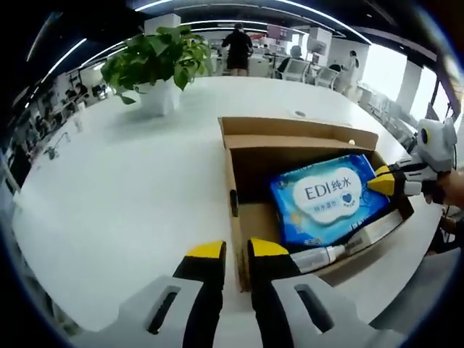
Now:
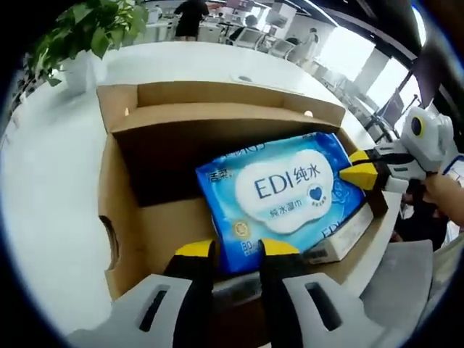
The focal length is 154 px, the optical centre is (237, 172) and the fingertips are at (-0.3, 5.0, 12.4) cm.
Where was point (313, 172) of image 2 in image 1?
[346, 183]
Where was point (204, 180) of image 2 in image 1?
[274, 186]
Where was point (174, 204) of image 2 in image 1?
[253, 203]
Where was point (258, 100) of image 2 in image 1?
[313, 132]
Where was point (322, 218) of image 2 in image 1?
[352, 215]
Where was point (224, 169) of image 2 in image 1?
[286, 181]
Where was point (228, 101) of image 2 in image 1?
[290, 134]
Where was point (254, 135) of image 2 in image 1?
[308, 158]
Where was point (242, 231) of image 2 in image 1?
[296, 219]
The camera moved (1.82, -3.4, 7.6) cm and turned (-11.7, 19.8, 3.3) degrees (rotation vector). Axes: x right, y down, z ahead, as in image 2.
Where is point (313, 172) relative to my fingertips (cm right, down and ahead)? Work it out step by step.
Match in image 1: (346, 183)
Lens distortion: too large to triangulate
Estimated depth: about 14.7 cm
Right of the camera: about 8.0 cm
Down from the camera: about 0.0 cm
From the fingertips = (right, down, depth) - fingertips = (8.0, 0.0, 14.7) - (-0.3, 5.0, 12.4) = (8.3, -5.0, 2.3) cm
Between the fingers? no
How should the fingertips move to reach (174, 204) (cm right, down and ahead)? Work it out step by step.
Match in image 1: (253, 203)
Lens distortion: small
Corrected for the turn = (253, 203) rotated by (11.7, -19.8, -3.3) degrees = (200, 172)
Disparity in y = 172 - 204 = -32 px
Pixels from centre = 172 - 172 = 0 px
Depth = (focal length * move down - pixels from centre * move ahead) / disparity = (154 * (-3.4) - 0 * 7.6) / (-32) = (-523.6 - 0) / (-32) = -523.6 / (-32) = 16.4 cm
Right of the camera: about -7.3 cm
Down from the camera: about 3.6 cm
From the fingertips = (right, down, depth) - fingertips = (-7.3, 3.6, 16.4) - (-0.3, 5.0, 12.4) = (-7.0, -1.4, 4.0) cm
Between the fingers? no
